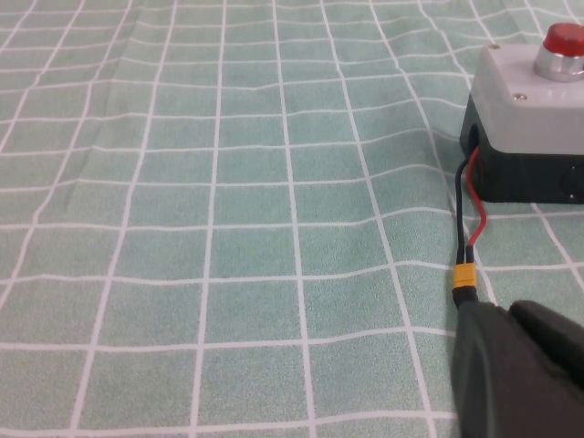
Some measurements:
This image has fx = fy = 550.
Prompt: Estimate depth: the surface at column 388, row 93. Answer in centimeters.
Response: 40.7 centimeters

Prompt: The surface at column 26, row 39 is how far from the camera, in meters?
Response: 0.516 meters

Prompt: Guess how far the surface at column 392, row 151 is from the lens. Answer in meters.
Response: 0.352 meters

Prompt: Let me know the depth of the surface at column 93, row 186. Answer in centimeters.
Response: 35.3 centimeters

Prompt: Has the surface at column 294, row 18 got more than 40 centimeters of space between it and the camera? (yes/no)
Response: Yes

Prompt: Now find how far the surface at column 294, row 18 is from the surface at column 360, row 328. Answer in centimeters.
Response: 35.3 centimeters

